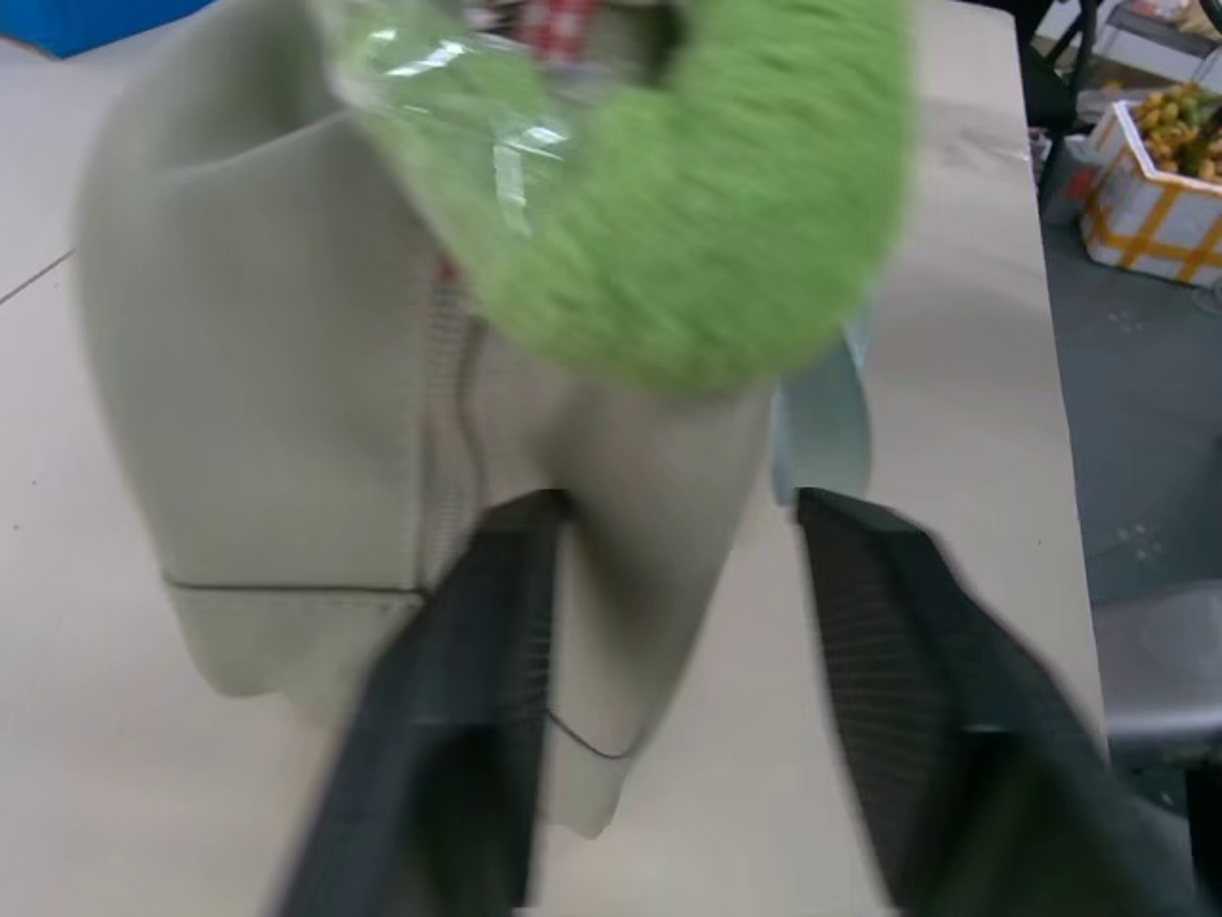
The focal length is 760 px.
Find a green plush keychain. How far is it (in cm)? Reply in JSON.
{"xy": [684, 234], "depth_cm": 5.9}
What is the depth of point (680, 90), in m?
0.064
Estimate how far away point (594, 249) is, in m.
0.060
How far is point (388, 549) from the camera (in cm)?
11.4
